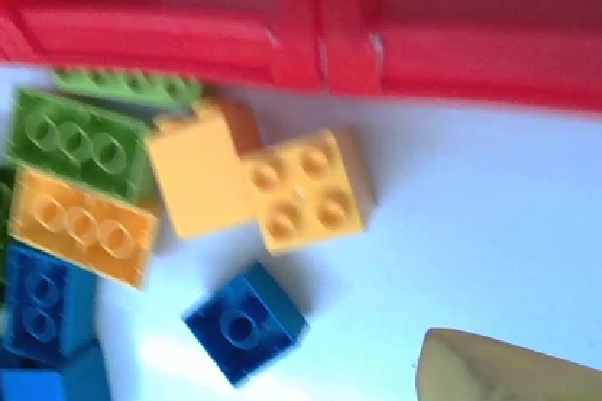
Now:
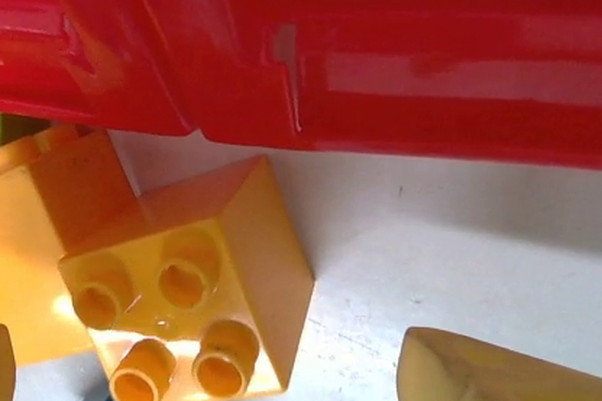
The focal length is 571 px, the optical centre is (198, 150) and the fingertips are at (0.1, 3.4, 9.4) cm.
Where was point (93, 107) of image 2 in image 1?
[274, 75]
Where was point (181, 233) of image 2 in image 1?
[314, 140]
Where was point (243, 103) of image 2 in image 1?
[354, 70]
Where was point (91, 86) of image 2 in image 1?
[276, 63]
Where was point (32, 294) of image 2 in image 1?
[213, 190]
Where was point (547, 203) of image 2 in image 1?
[509, 143]
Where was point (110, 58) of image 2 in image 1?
[293, 47]
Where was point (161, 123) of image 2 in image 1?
[308, 84]
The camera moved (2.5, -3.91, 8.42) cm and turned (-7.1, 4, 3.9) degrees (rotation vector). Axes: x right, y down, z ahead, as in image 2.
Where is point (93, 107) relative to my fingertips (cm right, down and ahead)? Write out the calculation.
In image 1: (274, 75)
Lens distortion: small
With the camera's turn undone = (274, 75) rotated by (7.1, -4, -3.9) degrees = (227, -2)
Shift in x = 227 - 93 = 134 px
Pixels from centre = 227 - 198 = 29 px
Depth = (focal length * move right - pixels from centre * move ahead) / shift = (571 * 2.5 - 29 * 8.42) / 134 = (1427.5 - 244.18) / 134 = 1183.32 / 134 = 8.8 cm
Right of the camera = (x - centre x) * depth / focal length = (93 - 198) * 8.8 / 571 = -1.6 cm
Down from the camera = (y - centre y) * depth / focal length = (107 - 150) * 8.8 / 571 = -0.7 cm
From the fingertips = (right, down, depth) - fingertips = (-1.6, -0.7, 8.8) - (0.1, 3.4, 9.4) = (-1.7, -4.1, -0.6) cm
Between the fingers? no
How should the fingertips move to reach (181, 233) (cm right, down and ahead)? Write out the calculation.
In image 1: (314, 140)
Lens distortion: small
With the camera's turn undone = (314, 140) rotated by (7.1, -4, -3.9) degrees = (271, 63)
Shift in y = 63 - 233 = -170 px
Pixels from centre = 63 - 150 = -87 px
Depth = (focal length * move down - pixels from centre * move ahead) / shift = (571 * (-3.91) - (-87) * 8.42) / (-170) = (-2232.61 - (-732.54)) / (-170) = -1500.07 / (-170) = 8.8 cm
Right of the camera = (x - centre x) * depth / focal length = (181 - 198) * 8.8 / 571 = -0.3 cm
Down from the camera = (y - centre y) * depth / focal length = (233 - 150) * 8.8 / 571 = 1.3 cm
From the fingertips = (right, down, depth) - fingertips = (-0.3, 1.3, 8.8) - (0.1, 3.4, 9.4) = (-0.4, -2.1, -0.6) cm
Between the fingers? no
